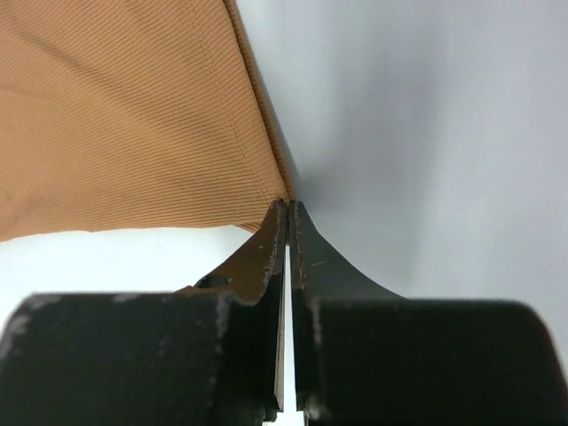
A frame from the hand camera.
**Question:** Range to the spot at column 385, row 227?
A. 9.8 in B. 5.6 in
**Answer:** B.

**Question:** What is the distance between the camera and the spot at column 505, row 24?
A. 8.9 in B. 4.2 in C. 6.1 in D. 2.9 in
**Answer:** B.

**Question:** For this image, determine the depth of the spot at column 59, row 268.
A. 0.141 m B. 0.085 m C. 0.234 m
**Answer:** C.

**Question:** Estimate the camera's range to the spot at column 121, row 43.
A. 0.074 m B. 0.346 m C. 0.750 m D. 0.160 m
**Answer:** D.

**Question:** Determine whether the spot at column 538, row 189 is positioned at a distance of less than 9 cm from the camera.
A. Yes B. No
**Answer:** B.

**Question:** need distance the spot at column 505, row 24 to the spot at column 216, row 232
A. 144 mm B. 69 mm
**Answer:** A.

